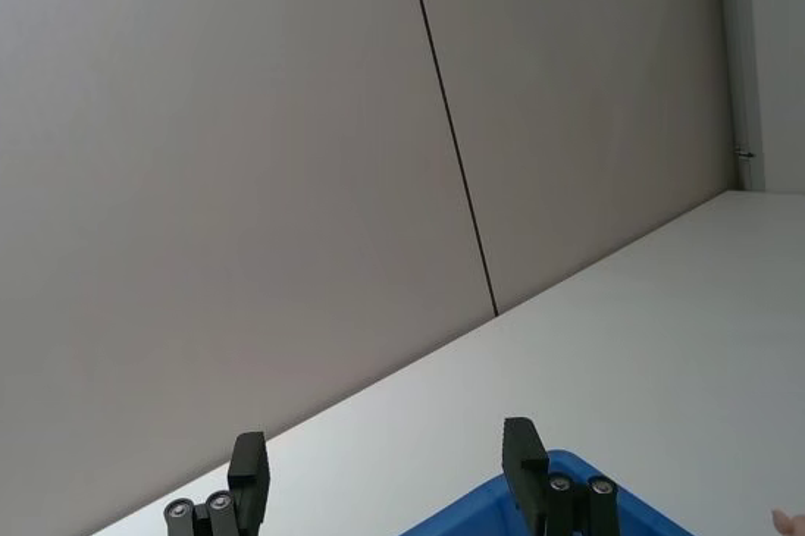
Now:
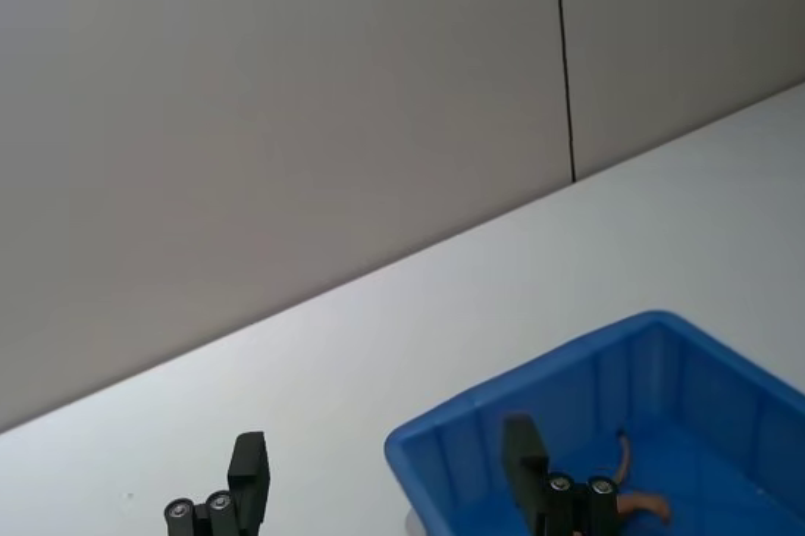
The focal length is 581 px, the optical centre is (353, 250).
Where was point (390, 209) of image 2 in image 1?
[318, 356]
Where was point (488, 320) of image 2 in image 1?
[416, 465]
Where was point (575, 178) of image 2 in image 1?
[497, 312]
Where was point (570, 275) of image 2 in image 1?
[494, 411]
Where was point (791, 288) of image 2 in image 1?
[693, 409]
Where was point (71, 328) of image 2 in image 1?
out of view
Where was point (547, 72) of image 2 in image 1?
[456, 218]
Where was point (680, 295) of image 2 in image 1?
[595, 425]
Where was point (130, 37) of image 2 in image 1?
[55, 218]
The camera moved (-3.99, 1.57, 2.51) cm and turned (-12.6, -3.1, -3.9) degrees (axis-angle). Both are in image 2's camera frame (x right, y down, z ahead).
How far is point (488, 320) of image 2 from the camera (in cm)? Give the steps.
In image 1: (416, 465)
Lens distortion: small
With the camera's turn undone = (416, 465) rotated by (12.6, 3.1, 3.9) degrees = (434, 334)
Parallax in x = 434 - 488 = -54 px
Pixels from centre = 434 - 353 = 81 px
Depth = (focal length · move right - pixels from centre · move ahead) / parallax = (581 · (-3.99) - 81 · 2.51) / (-54) = (-2318.19 - 203.31) / (-54) = -2521.5 / (-54) = 46.7 cm
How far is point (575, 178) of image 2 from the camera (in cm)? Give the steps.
In image 1: (497, 312)
Lens distortion: small
With the camera's turn undone = (497, 312) rotated by (12.6, 3.1, 3.9) degrees = (531, 195)
Parallax in x = 531 - 575 = -44 px
Pixels from centre = 531 - 353 = 178 px
Depth = (focal length · move right - pixels from centre · move ahead) / parallax = (581 · (-3.99) - 178 · 2.51) / (-44) = (-2318.19 - 446.78) / (-44) = -2764.97 / (-44) = 62.8 cm
